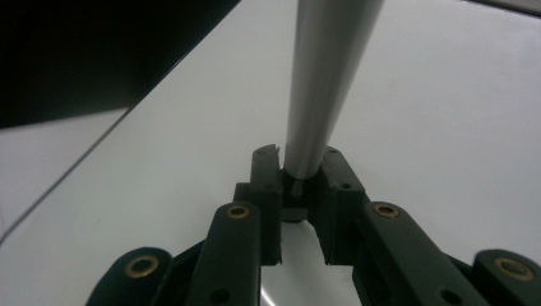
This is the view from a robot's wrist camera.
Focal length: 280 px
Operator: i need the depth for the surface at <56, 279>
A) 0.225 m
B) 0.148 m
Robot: B
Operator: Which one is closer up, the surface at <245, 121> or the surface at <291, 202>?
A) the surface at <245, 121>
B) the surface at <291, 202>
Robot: B
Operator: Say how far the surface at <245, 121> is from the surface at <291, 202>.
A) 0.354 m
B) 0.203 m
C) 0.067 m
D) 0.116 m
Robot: C
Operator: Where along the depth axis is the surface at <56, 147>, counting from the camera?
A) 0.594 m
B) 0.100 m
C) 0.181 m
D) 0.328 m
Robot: D
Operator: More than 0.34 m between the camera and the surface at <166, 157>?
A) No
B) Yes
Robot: A
